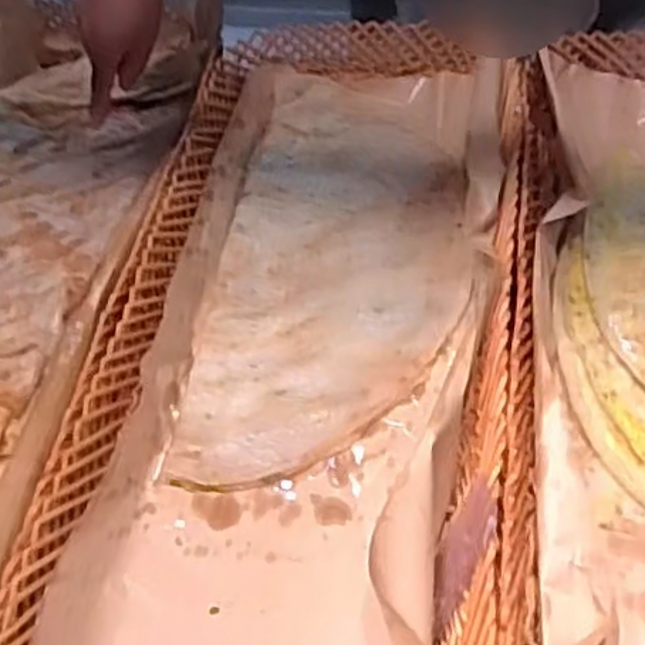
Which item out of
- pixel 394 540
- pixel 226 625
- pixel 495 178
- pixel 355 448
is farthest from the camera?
pixel 495 178

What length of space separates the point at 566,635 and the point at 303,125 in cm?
57.4

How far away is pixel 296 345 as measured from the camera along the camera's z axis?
2.499ft

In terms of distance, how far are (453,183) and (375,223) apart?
9.0 cm

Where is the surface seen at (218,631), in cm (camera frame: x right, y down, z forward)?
(-7.1, 21.2, 61.2)

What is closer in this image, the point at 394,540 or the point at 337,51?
the point at 394,540

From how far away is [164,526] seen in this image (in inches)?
26.67

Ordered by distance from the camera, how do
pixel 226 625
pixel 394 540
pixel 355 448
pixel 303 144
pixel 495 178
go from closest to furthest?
pixel 394 540, pixel 226 625, pixel 355 448, pixel 495 178, pixel 303 144

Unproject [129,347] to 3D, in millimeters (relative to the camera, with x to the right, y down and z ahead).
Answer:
(-150, 20, 715)

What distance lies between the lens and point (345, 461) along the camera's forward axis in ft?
2.284

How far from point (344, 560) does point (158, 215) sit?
0.332m

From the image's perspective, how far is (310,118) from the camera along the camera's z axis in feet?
3.078

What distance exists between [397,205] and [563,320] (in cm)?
20.5

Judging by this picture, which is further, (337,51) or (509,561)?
(337,51)

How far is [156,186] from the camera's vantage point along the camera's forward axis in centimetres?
79.5

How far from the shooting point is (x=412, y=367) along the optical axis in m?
0.747

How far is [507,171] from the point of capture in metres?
0.792

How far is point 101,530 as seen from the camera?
64.4 cm

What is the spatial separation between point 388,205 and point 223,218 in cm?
15.6

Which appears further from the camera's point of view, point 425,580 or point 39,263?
point 39,263

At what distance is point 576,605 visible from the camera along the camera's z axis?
57.1cm

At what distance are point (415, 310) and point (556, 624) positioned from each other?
306 mm

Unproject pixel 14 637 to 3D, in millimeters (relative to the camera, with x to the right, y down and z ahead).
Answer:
(-192, 197, 566)
